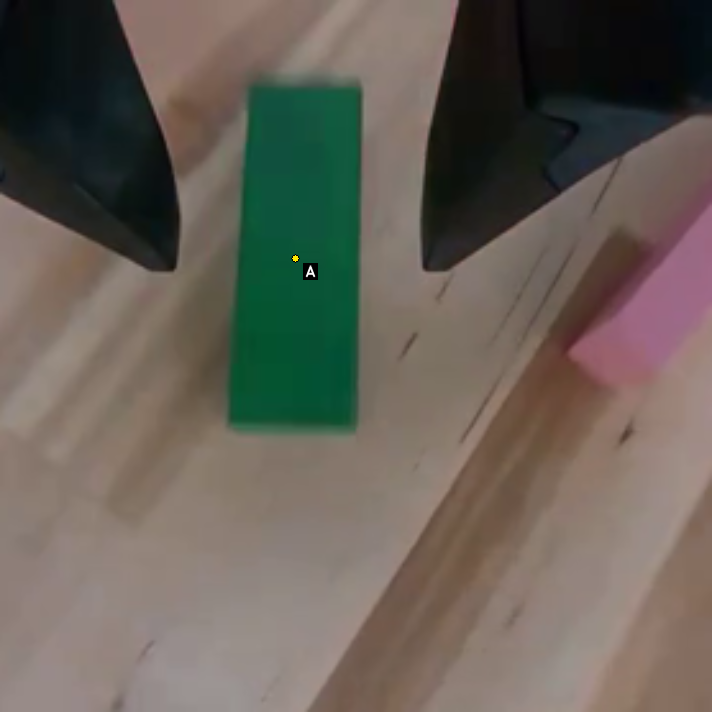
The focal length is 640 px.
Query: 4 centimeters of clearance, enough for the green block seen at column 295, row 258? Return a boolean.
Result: True
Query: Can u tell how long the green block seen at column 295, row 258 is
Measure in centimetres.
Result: 8 centimeters.
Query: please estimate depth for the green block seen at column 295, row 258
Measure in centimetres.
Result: 13 centimeters.
